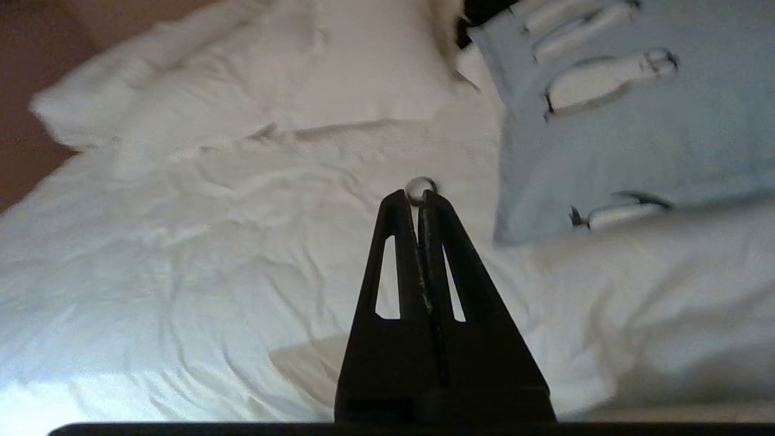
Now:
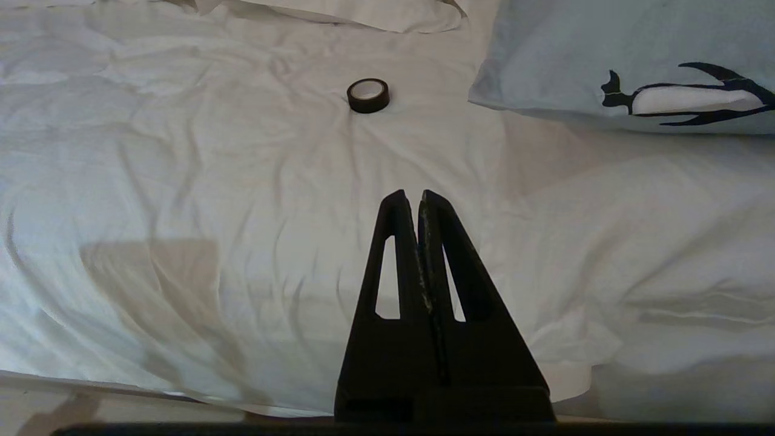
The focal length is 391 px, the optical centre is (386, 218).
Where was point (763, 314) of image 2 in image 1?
[725, 322]
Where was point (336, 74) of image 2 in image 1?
[393, 177]
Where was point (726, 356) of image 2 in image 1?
[710, 354]
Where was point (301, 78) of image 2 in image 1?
[368, 187]
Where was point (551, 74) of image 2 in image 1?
[537, 216]
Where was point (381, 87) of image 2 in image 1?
[429, 183]
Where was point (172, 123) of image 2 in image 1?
[293, 250]
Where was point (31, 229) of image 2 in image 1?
[237, 348]
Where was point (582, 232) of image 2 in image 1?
[588, 291]
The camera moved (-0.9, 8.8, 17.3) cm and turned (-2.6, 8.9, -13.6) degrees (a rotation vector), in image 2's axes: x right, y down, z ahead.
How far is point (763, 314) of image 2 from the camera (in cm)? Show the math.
Match in image 1: (725, 322)
Lens distortion: too large to triangulate
Depth ≈ 24.9 cm
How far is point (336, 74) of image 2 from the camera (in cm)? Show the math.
Match in image 1: (393, 177)
Lens distortion: small
Without the rotation = (393, 177) rotated by (2.6, -8.9, 13.6) degrees = (344, 154)
Shift in y = 154 − 74 = 80 px
Pixels from centre = 154 − 218 = -64 px
Depth = (focal length × move down − pixels from centre × move ahead) / shift = (391 × 8.8 − (-64) × 17.3) / 80 = (3440.8 − (-1107.2)) / 80 = 4548 / 80 = 56.9 cm
